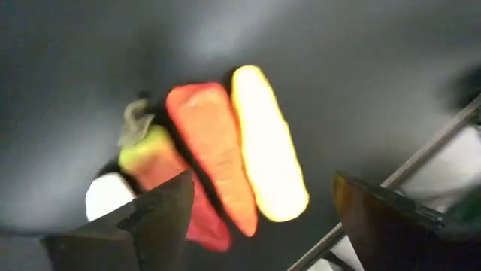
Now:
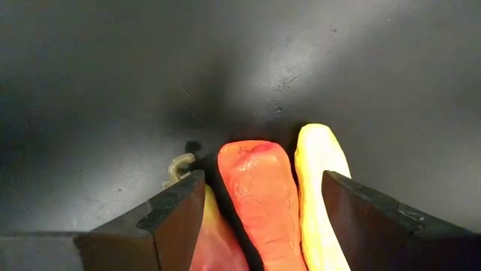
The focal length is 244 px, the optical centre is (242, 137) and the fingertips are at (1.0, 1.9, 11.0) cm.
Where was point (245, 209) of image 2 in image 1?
[193, 136]
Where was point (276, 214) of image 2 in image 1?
[219, 140]
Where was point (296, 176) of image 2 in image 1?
[233, 109]
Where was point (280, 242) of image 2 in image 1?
[226, 163]
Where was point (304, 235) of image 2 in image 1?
[243, 157]
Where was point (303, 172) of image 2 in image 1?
[237, 105]
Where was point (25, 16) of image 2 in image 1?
out of view
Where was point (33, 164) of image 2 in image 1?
out of view
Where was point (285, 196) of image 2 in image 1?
[225, 124]
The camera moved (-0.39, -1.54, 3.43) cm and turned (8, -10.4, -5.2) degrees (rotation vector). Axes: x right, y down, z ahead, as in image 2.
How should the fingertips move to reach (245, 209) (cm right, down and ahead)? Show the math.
Same point in image 1: (193, 136)
Lens distortion: small
With the camera's turn undone = (193, 136) rotated by (-8, 10.4, 5.2) degrees = (236, 168)
Parallax in y = 168 - 209 = -41 px
Pixels from centre = 168 - 137 = 31 px
Depth = (focal length * move down - pixels from centre * move ahead) / parallax = (244 * (-1.54) - 31 * 3.43) / (-41) = (-375.76 - 106.33) / (-41) = -482.09 / (-41) = 11.8 cm
Right of the camera = (x - centre x) * depth / focal length = (245 - 242) * 11.8 / 244 = 0.1 cm
Down from the camera = (y - centre y) * depth / focal length = (209 - 137) * 11.8 / 244 = 3.5 cm
Offset = (right, down, depth) - fingertips = (0.1, 3.5, 11.8) - (1.0, 1.9, 11.0) = (-0.9, 1.6, 0.8) cm
Would the fingertips close on that exact spot? maybe
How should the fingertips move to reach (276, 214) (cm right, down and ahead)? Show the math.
Same point in image 1: (219, 140)
Lens distortion: small
With the camera's turn undone = (219, 140) rotated by (-8, 10.4, 5.2) degrees = (262, 174)
Parallax in y = 174 - 214 = -40 px
Pixels from centre = 174 - 137 = 37 px
Depth = (focal length * move down - pixels from centre * move ahead) / parallax = (244 * (-1.54) - 37 * 3.43) / (-40) = (-375.76 - 126.91) / (-40) = -502.67 / (-40) = 12.6 cm
Right of the camera = (x - centre x) * depth / focal length = (276 - 242) * 12.6 / 244 = 1.8 cm
Down from the camera = (y - centre y) * depth / focal length = (214 - 137) * 12.6 / 244 = 4.0 cm
Offset = (right, down, depth) - fingertips = (1.8, 4.0, 12.6) - (1.0, 1.9, 11.0) = (0.8, 2.1, 1.6) cm
Would the fingertips close on that exact spot? no
